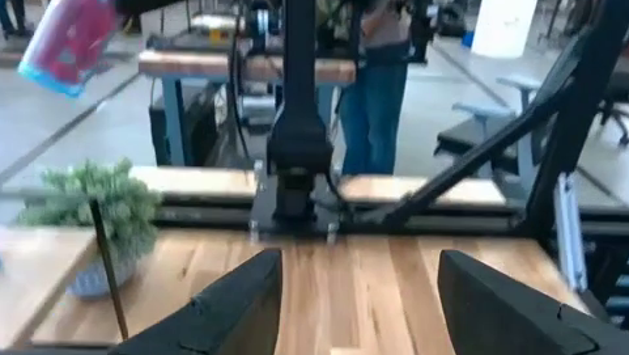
Depth of the spot at x=103, y=105 from the viewer in centimeters? No need to be exact. Number only.
=> 345
Which is the far one, the spot at x=293, y=172 or the spot at x=377, y=76?
=> spot at x=377, y=76
Compared with the spot at x=386, y=253, is the spot at x=488, y=71 farther from the camera?
=> Yes.
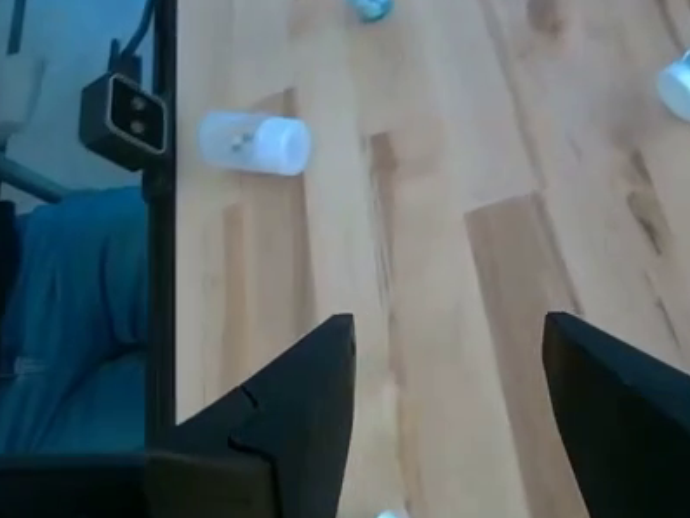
Depth of the spot at x=61, y=312 from the viewer in centimeters? No need to be exact. Number only.
=> 58
Which is the far one, the spot at x=237, y=273 or the spot at x=35, y=284?
=> spot at x=35, y=284
Compared with the spot at x=186, y=341, is the spot at x=44, y=372 farther from the camera?
=> Yes.
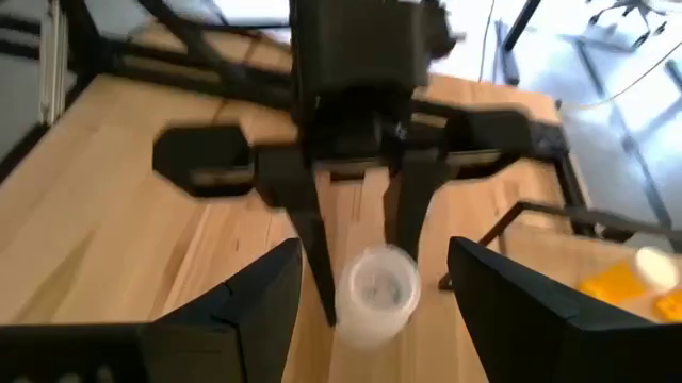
Depth of the spot at x=645, y=79 from the viewer in centimeters? No need to be exact. Number only.
=> 247
Which is the far one, the spot at x=25, y=67 or the spot at x=194, y=285?
=> spot at x=25, y=67
Compared with the spot at x=379, y=313, is the spot at x=34, y=62 farther from the camera?
=> Yes.
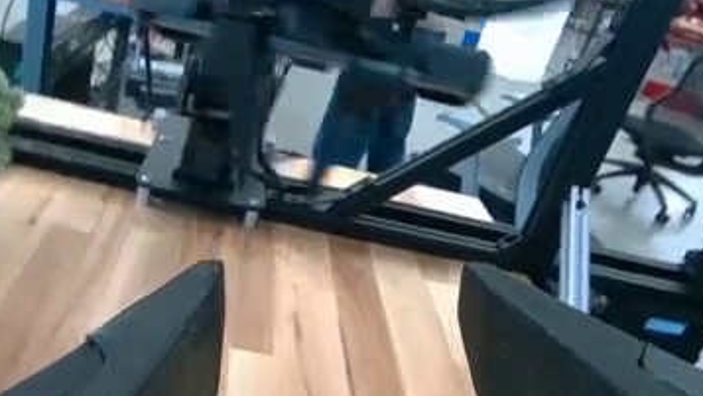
Depth of the spot at x=577, y=188 from the viewer in centimeters? No need to be exact. Number only.
=> 67
Which is the far one, the spot at x=552, y=213 or the spot at x=46, y=343?
=> spot at x=552, y=213
Compared with the spot at x=109, y=264, is the spot at x=631, y=158 farther from the camera?
=> Yes.
